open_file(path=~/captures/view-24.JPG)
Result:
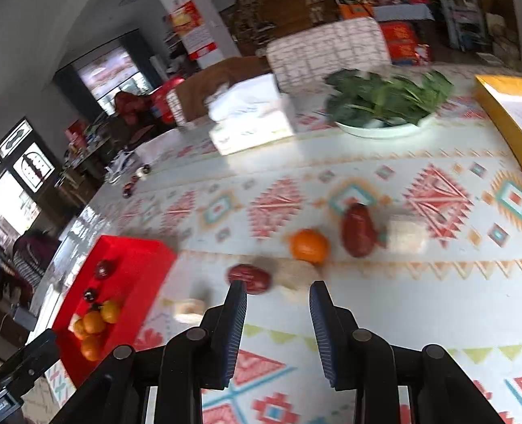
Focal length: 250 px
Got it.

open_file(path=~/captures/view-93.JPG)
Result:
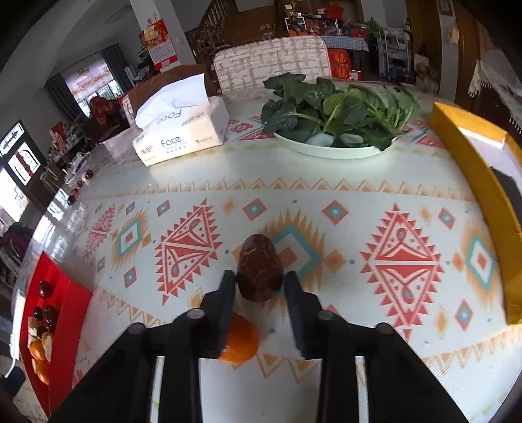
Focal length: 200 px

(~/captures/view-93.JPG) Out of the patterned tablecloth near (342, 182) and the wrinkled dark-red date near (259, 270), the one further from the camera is the patterned tablecloth.
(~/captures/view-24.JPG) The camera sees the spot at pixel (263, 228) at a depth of 278 millimetres.
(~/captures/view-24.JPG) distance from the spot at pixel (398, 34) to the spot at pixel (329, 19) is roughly 1436 millimetres
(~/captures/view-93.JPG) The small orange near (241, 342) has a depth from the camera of 95 millimetres.
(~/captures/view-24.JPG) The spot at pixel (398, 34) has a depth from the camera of 1384 millimetres.
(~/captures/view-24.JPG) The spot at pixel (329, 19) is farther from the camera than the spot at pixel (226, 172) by 1965 millimetres.
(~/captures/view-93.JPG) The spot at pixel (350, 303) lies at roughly 114 millimetres from the camera.
